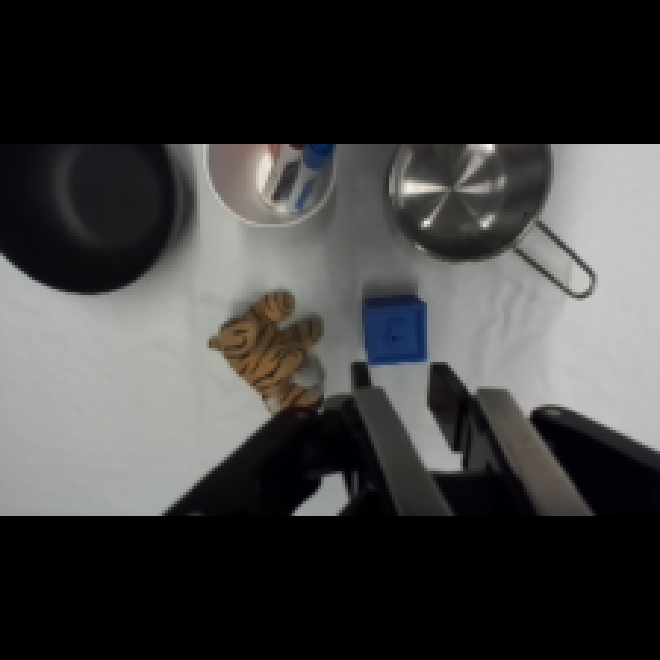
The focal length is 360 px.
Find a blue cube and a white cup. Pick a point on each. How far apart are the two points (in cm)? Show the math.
Blue cube: pixel (396, 325), depth: about 33.1 cm
White cup: pixel (269, 181), depth: about 31.4 cm
Offset across the image: about 17.1 cm
Depth offset = 33.1 - 31.4 = 1.7 cm
Distance = sqrt(offset across the image^2 + depth offset^2) = sqrt(17.1^2 + 1.7^2) = 17.2 cm
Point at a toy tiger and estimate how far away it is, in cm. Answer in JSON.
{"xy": [272, 352], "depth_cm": 33.5}
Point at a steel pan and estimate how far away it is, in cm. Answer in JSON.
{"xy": [469, 195], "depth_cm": 34.8}
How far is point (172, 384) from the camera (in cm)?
41.2
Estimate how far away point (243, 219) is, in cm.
26.2
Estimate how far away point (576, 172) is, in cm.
34.3
